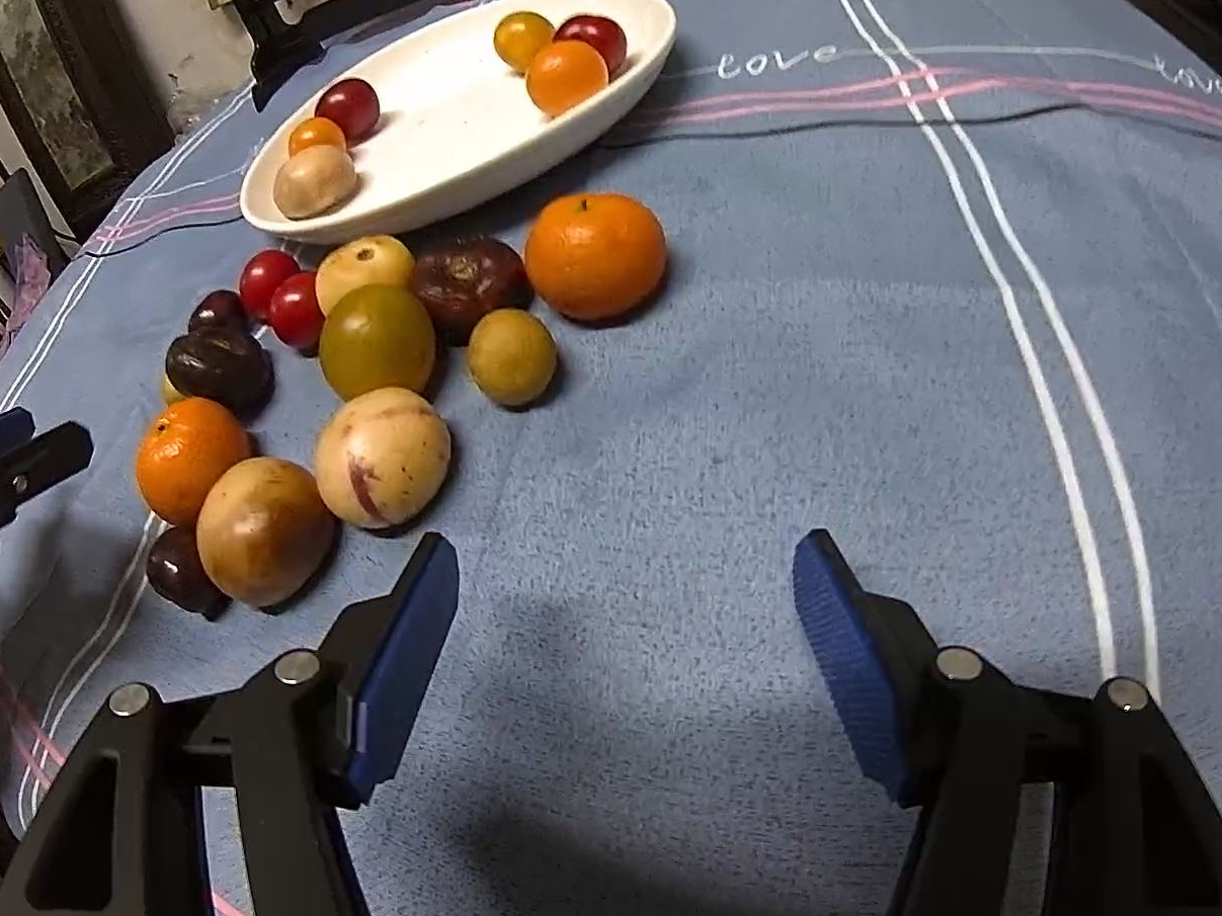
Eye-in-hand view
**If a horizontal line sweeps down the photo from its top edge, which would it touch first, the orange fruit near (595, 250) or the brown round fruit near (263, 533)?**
the orange fruit

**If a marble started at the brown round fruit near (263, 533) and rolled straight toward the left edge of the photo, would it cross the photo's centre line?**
no

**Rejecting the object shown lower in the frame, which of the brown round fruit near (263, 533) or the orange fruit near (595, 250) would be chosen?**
the orange fruit

